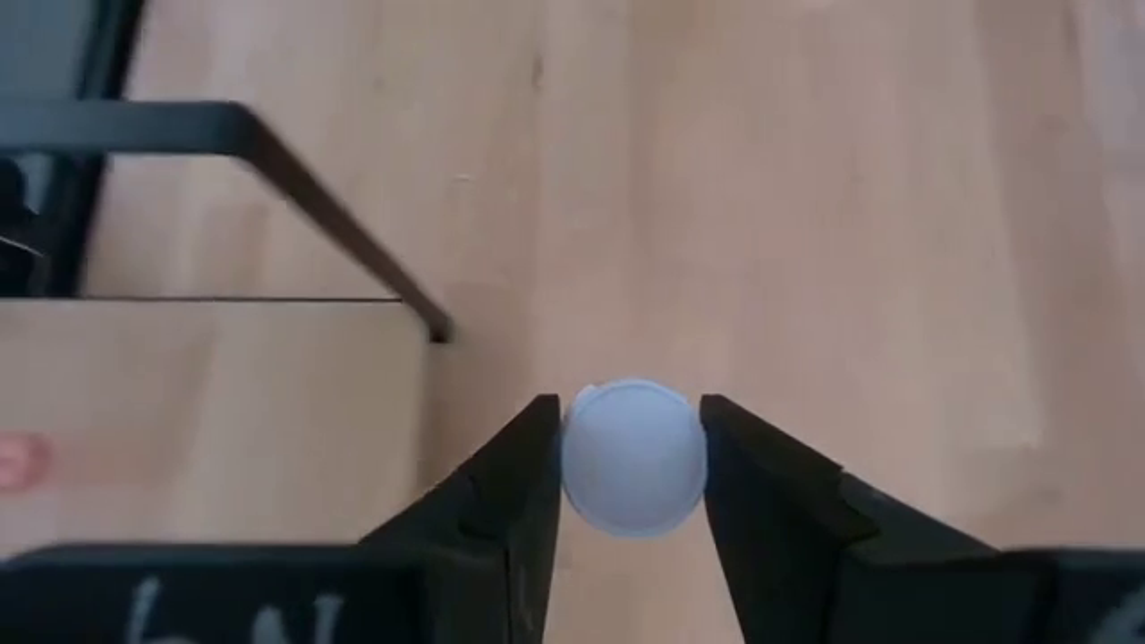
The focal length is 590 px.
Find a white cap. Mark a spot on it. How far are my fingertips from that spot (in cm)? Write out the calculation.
Where the fingertips would meet: pixel (631, 421), depth ≈ 10.9 cm
White cap: pixel (634, 446), depth ≈ 10.3 cm
Forward = object depth - fingertip depth = 10.3 - 10.9 = -0.6 cm
Right of the fingertips ≈ 0.0 cm
Down from the fingertips ≈ 0.3 cm
Straight-line distance = √(forward² + right² + down²) = √((-0.6)² + 0.0² + 0.3²) = 0.7 cm
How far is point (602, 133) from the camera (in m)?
0.306
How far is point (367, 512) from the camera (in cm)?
22.1
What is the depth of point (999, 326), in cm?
27.5
